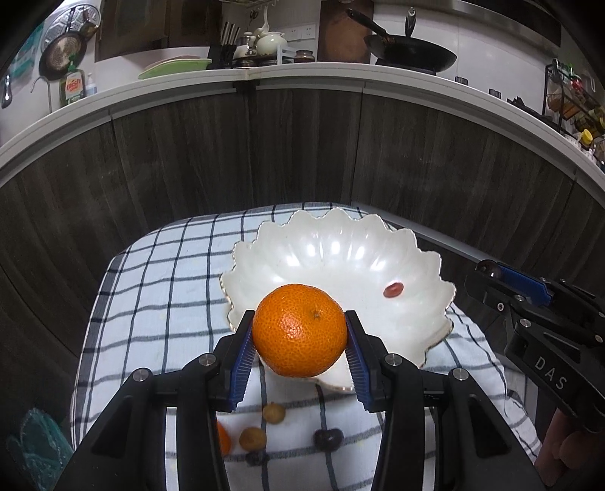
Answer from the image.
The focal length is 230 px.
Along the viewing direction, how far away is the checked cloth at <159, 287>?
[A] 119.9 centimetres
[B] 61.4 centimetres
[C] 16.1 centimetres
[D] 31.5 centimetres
D

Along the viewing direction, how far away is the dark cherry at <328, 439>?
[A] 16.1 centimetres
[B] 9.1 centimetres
A

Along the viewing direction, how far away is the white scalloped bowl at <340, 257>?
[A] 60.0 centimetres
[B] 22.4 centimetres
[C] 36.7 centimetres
C

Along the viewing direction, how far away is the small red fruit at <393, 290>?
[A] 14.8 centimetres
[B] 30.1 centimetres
B

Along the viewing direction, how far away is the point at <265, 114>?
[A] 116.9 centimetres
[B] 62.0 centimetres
B

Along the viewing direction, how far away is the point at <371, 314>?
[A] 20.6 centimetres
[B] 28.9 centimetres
B

